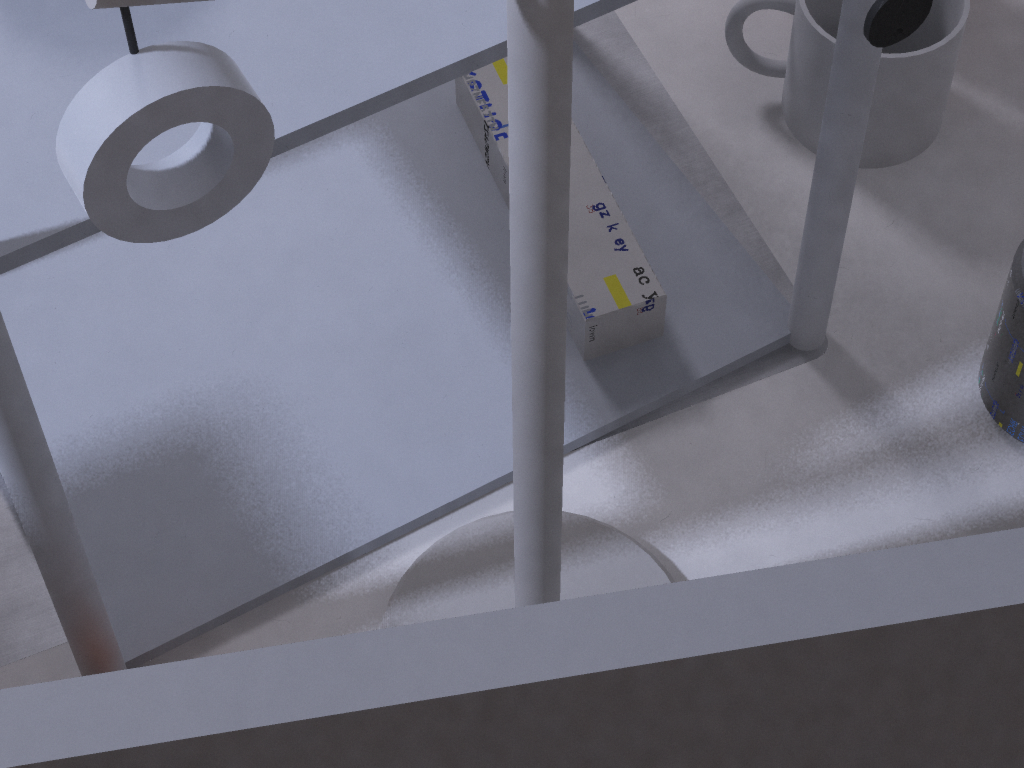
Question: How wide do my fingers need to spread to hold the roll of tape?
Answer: 2.2in.

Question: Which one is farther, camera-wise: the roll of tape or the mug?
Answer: The mug.

